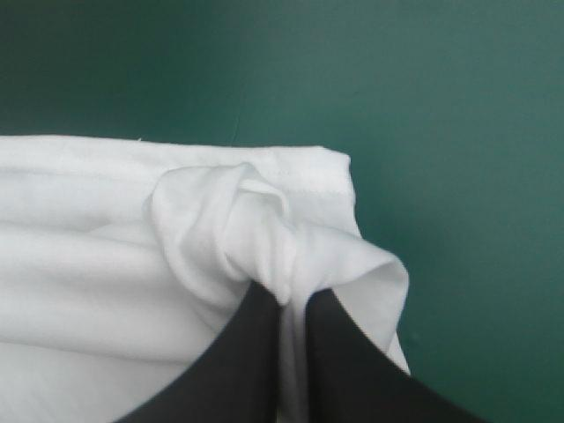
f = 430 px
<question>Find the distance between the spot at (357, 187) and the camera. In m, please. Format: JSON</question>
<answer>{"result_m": 0.183}</answer>
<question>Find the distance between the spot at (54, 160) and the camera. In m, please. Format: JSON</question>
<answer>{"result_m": 0.182}</answer>
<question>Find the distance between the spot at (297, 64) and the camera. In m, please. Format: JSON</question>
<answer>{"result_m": 0.185}</answer>
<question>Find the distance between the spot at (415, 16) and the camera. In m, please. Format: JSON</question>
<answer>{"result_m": 0.179}</answer>
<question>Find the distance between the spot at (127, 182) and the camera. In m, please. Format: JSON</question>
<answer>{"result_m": 0.173}</answer>
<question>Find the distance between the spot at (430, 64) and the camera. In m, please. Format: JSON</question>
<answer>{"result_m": 0.179}</answer>
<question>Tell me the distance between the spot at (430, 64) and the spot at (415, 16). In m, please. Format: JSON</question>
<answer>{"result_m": 0.021}</answer>
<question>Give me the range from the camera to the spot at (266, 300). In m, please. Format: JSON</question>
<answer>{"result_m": 0.101}</answer>
